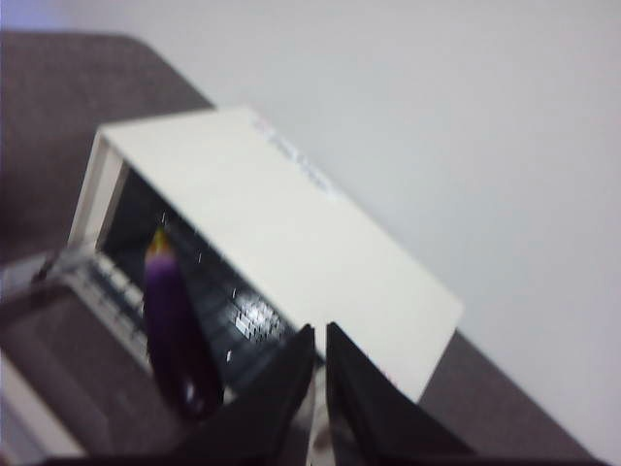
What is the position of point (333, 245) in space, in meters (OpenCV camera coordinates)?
(0.015, 0.014, 0.442)

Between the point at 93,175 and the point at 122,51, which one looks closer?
the point at 93,175

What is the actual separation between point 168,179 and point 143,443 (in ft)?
0.830

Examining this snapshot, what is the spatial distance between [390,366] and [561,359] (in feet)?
1.592

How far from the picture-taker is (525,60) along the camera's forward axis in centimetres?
58.6

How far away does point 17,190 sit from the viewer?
0.535 meters

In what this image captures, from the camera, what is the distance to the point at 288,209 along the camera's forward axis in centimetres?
44.4

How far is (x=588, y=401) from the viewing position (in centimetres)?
71.0

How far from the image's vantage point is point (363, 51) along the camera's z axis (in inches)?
27.22

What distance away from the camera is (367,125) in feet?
2.396

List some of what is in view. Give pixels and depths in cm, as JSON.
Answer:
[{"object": "eggplant", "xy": [175, 320], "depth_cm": 40.7}, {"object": "oven", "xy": [282, 222], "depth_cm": 42.4}]

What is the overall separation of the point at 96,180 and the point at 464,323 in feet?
2.052

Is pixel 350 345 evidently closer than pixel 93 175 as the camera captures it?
Yes

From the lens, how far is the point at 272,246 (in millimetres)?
394

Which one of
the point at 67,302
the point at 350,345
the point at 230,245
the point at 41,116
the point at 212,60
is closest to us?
the point at 350,345

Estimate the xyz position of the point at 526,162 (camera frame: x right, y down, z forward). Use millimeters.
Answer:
(297, -99, 627)

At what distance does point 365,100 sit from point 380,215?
198 mm

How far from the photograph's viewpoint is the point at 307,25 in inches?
28.41
